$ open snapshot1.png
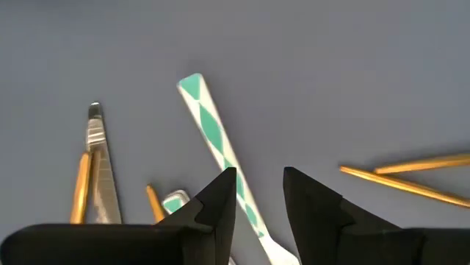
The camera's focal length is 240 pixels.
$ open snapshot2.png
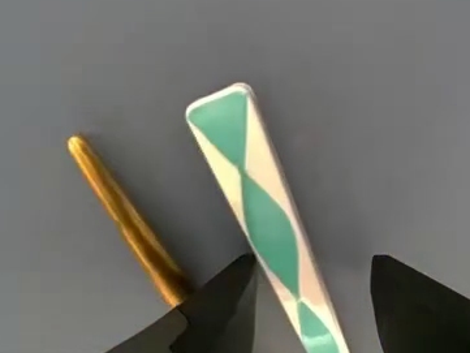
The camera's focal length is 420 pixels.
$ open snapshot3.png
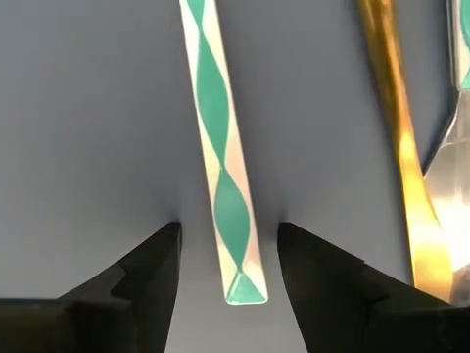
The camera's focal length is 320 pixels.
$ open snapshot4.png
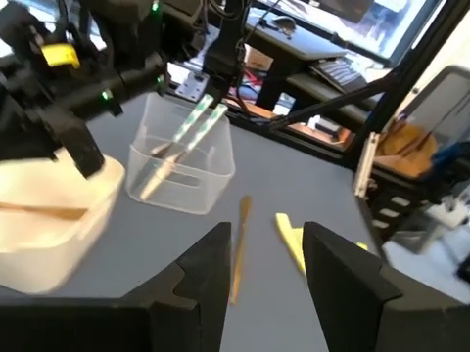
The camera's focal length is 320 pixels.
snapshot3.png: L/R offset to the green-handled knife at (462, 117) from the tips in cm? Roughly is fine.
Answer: right: 7
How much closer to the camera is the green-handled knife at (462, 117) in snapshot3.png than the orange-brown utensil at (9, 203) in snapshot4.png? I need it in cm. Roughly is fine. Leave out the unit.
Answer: 25
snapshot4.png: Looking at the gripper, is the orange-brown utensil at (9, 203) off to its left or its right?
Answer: left
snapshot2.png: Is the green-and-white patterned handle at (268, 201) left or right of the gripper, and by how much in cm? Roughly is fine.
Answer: left: 1
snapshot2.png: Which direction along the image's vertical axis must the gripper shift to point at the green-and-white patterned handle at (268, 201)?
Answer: up
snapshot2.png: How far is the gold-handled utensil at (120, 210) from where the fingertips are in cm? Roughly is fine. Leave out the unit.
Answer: 5
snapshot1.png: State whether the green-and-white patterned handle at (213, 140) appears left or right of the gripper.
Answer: left
